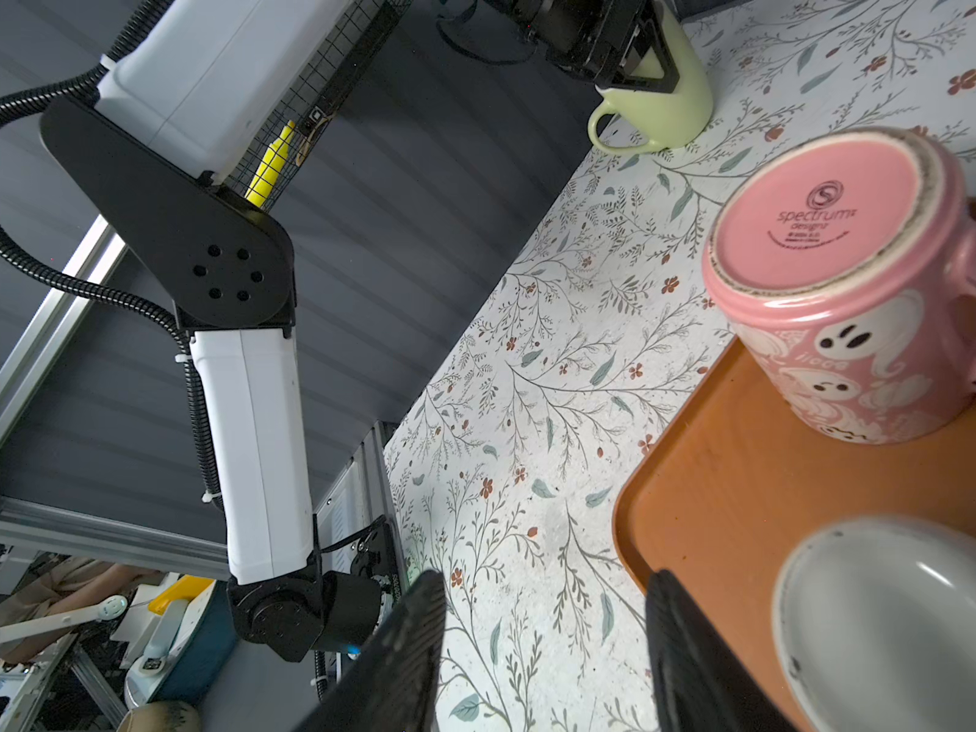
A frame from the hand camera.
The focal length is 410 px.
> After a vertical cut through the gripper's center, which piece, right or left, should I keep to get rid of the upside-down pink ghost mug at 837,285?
Left.
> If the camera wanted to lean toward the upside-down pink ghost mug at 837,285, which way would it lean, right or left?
Right.
